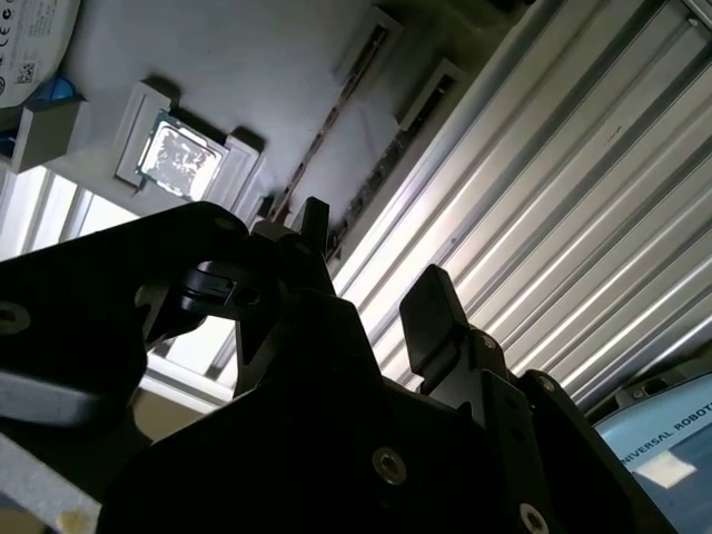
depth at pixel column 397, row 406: 3 inches
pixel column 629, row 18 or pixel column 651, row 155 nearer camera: Pixel column 629, row 18
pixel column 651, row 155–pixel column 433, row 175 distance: 5 inches
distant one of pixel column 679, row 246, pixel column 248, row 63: Pixel column 679, row 246
